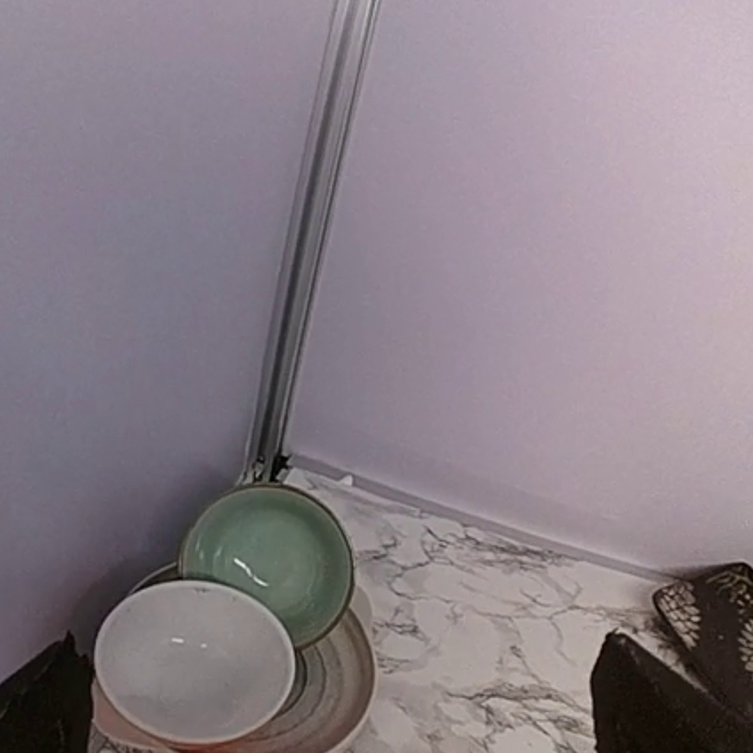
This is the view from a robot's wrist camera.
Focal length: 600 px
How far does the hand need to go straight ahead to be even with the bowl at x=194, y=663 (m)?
0.17 m.

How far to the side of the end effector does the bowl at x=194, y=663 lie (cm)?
Left by 9 cm.

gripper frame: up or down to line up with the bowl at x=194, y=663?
Down.

